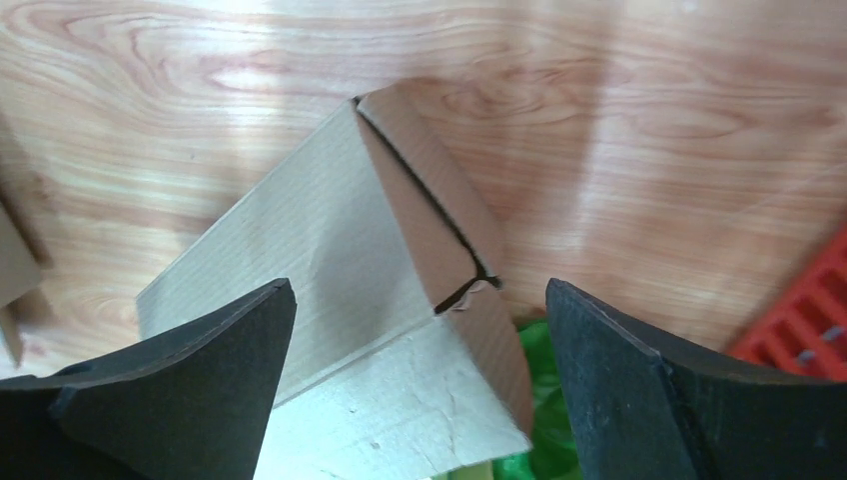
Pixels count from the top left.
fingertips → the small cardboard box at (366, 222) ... 1 inch
